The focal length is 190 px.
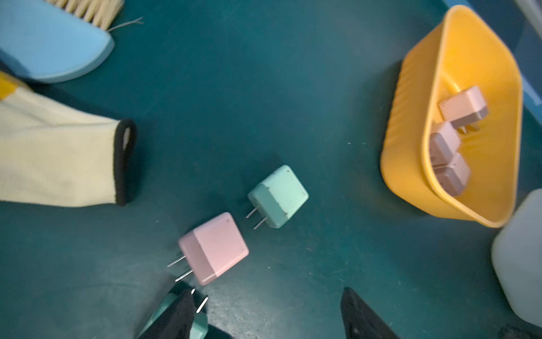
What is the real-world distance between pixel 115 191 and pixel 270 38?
21.3 cm

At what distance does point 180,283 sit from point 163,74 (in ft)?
0.591

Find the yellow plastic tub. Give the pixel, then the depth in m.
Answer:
(404, 170), 0.202 m

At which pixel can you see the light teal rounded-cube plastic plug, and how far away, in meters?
(278, 195), 0.175 meters

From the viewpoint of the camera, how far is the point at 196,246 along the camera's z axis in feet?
0.491

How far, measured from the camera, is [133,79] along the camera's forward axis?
0.563 feet

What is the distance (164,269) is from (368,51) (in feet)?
1.138

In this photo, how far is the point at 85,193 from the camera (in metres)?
0.133

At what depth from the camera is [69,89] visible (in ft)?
0.515

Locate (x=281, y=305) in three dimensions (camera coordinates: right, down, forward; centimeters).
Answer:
(1.4, 12.0, 19.1)

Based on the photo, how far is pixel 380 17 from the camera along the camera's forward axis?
0.279 meters

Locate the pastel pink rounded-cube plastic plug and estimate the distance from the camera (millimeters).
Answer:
[218,246], 155 millimeters

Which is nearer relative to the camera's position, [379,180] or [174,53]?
[174,53]

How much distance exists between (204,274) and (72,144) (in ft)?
0.410

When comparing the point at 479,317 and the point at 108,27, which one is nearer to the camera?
the point at 108,27

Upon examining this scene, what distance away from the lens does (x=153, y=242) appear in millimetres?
163

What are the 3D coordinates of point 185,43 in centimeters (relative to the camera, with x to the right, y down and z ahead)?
(-8.2, -12.7, 18.9)

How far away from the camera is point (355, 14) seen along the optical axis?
0.265m

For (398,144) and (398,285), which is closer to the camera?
(398,144)

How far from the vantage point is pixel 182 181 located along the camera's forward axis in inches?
6.89
